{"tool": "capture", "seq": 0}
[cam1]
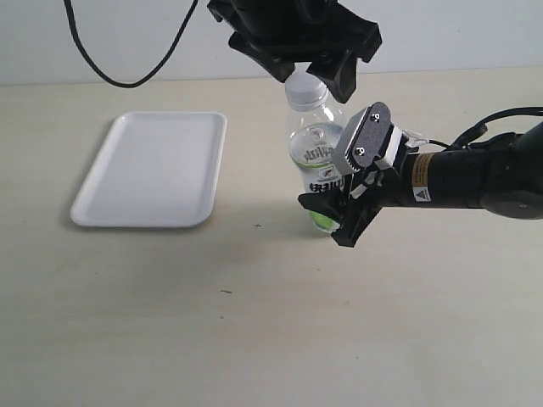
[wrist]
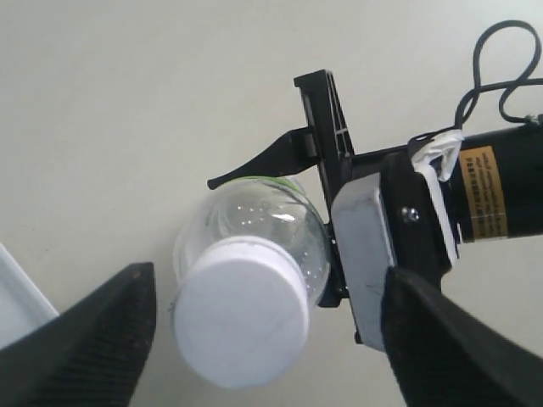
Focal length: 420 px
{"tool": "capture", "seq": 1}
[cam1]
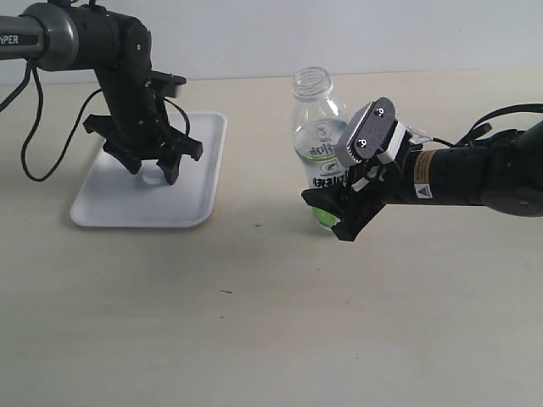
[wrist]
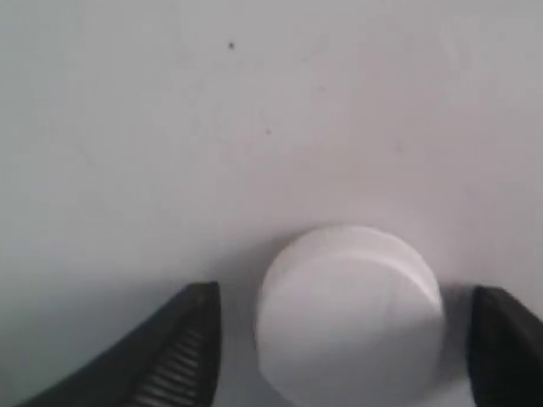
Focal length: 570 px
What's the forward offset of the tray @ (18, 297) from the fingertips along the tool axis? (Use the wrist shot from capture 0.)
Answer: 172 millimeters
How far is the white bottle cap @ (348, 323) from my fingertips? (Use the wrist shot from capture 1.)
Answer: 12 millimeters
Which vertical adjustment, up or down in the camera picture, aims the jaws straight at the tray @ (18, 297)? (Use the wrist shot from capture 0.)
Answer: down
